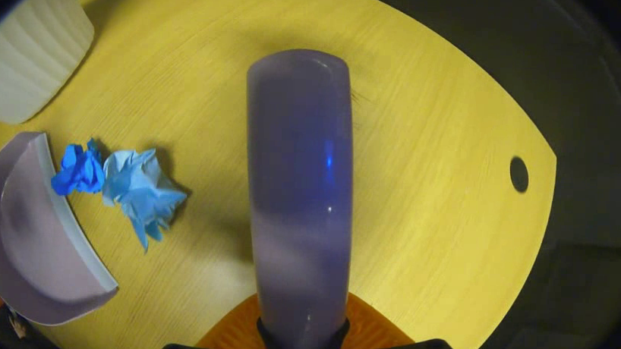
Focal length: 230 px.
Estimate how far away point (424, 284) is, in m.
0.210
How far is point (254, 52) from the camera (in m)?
0.173
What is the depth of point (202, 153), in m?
0.173
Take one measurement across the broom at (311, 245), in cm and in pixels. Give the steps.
Actual span: about 3.9 cm
Opposite edges: (253, 246), (351, 245)
Span in the image = sqrt((351 - 253)^2 + (246 - 245)^2) = 98 px
